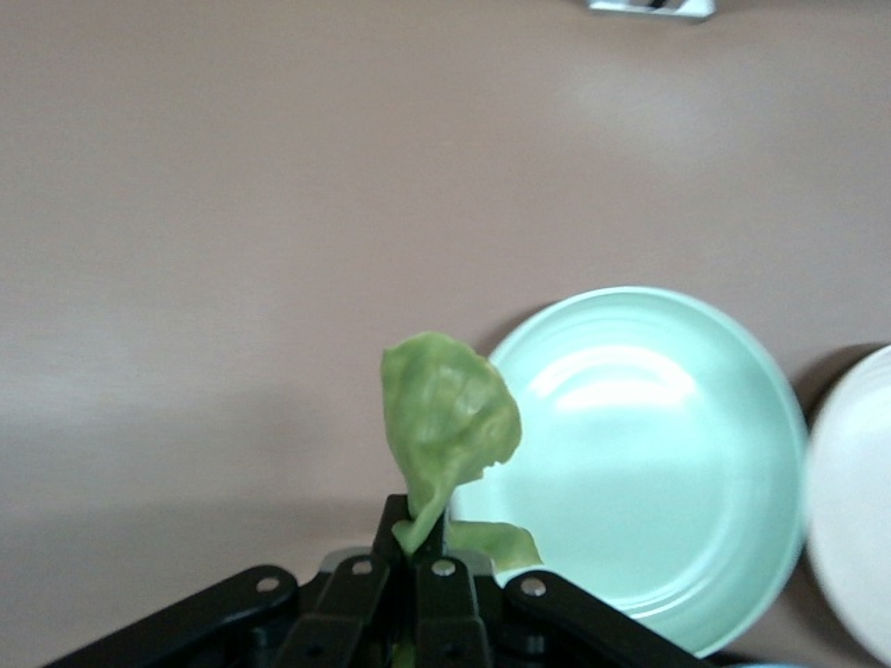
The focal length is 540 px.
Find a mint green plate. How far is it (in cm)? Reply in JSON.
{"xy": [655, 473], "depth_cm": 29.9}
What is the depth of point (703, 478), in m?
0.304
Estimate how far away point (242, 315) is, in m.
0.282
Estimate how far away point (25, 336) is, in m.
0.265
